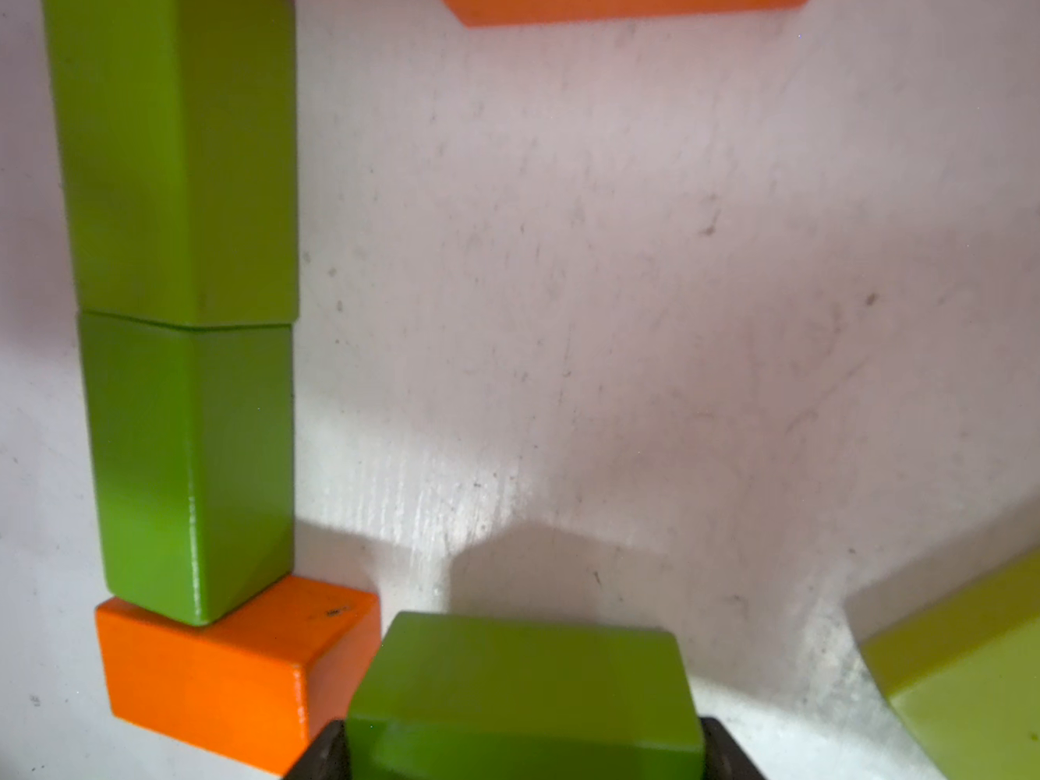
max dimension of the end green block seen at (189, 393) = 6.1 cm
